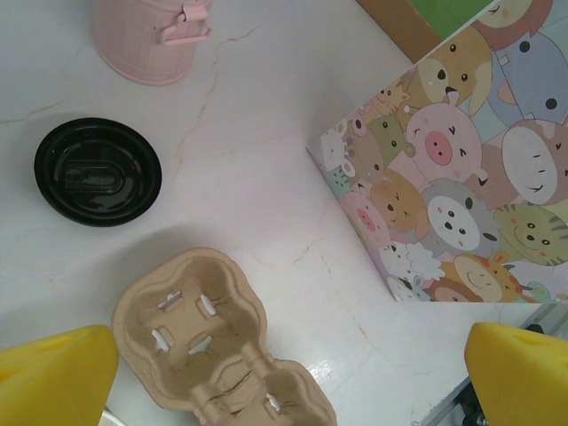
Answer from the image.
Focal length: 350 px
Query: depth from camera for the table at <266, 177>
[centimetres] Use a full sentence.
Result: The depth of the table at <266, 177> is 36.7 centimeters.
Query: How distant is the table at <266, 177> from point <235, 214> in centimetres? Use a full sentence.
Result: The vector from point <235, 214> to the table at <266, 177> has a length of 5.4 centimeters.
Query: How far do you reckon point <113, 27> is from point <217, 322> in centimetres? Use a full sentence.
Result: Going straight from point <113, 27> to point <217, 322> covers 25.9 centimeters.
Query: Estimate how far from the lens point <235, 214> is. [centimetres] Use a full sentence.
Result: The distance from the camera to point <235, 214> is 34.1 centimeters.
